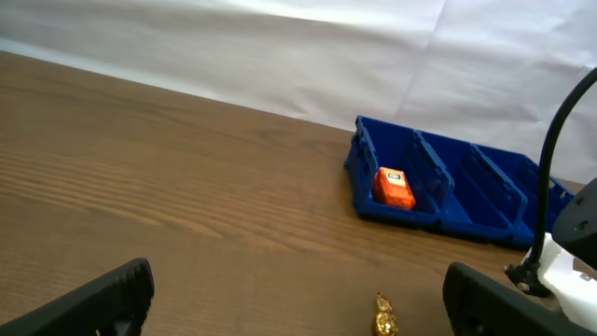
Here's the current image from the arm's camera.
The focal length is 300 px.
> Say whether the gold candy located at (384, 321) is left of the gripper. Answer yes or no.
No.
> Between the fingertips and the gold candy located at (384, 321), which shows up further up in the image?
The fingertips.
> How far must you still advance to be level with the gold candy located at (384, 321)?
117 mm.
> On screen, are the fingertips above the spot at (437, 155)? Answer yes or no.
No.
